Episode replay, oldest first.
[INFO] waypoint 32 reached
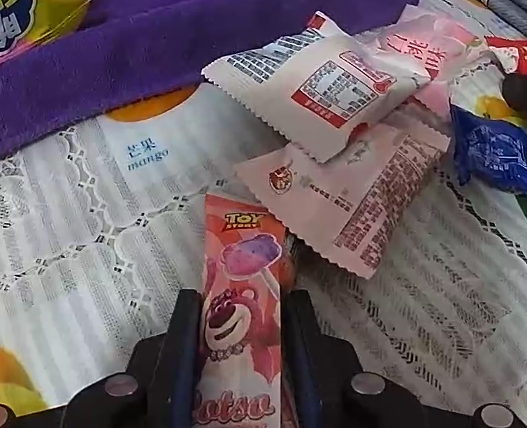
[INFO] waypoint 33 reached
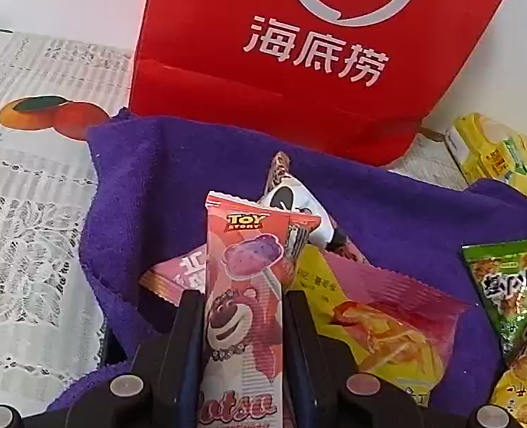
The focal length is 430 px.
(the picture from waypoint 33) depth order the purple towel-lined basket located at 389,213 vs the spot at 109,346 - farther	The purple towel-lined basket located at 389,213
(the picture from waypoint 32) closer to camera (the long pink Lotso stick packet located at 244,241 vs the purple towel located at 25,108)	The long pink Lotso stick packet
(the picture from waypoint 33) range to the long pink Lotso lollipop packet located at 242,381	94 millimetres
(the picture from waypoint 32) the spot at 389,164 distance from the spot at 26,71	139 millimetres
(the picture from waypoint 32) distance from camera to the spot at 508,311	141 millimetres
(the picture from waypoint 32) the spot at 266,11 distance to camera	172 millimetres
